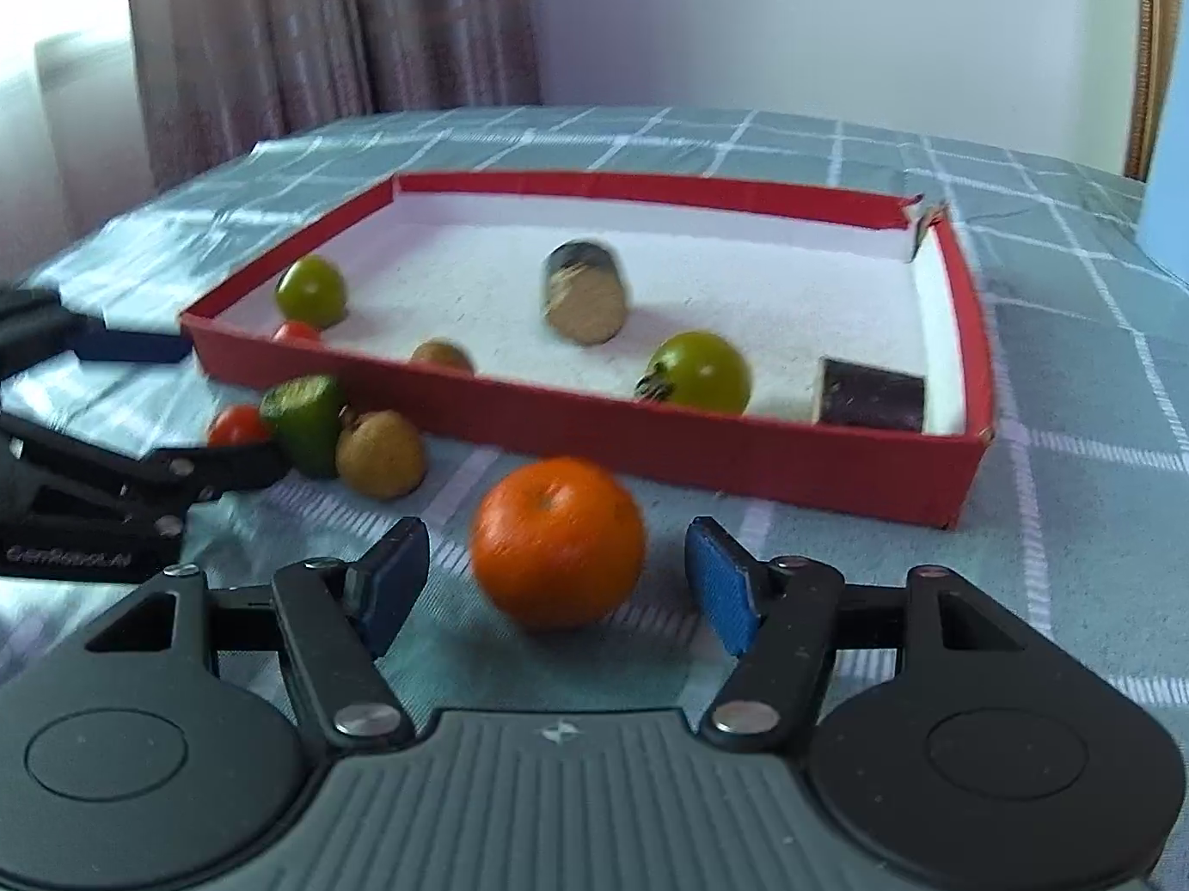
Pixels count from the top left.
(1) Consider two statements: the orange near (557, 542) is to the right of the red tomato near (238, 424), and the orange near (557, 542) is to the left of the red tomato near (238, 424). Which statement holds, the first claim or the second claim?
Solution: The first claim
(2) To centre the brown kiwi-like fruit near (381, 452) in a zoomed-in view, which direction should the image itself be dragged, left or right?
Solution: Right
(3) If the orange near (557, 542) and the red tomato near (238, 424) traded places, would the red tomato near (238, 424) then be on the left or right of the orange near (557, 542) in the photo?
Solution: Right
(4) Would shoving the brown kiwi-like fruit near (381, 452) rightward bring it closer to the middle of the picture?
Solution: Yes
